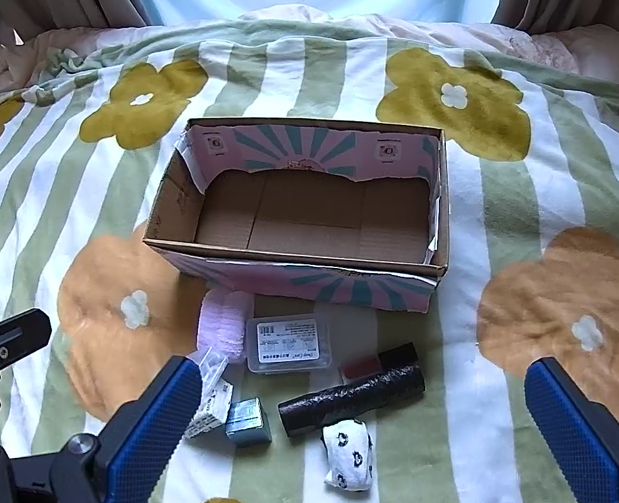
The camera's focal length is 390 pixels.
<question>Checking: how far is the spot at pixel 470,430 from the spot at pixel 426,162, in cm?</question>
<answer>approx. 31.2 cm</answer>
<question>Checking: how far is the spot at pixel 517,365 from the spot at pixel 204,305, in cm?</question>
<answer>approx. 35.0 cm</answer>
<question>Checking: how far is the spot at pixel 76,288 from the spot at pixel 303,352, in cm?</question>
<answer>approx. 34.2 cm</answer>
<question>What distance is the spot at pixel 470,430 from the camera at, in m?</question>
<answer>approx. 0.332 m</answer>
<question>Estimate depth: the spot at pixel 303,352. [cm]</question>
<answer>approx. 37.8 cm</answer>
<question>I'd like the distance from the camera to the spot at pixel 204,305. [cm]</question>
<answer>approx. 40.2 cm</answer>
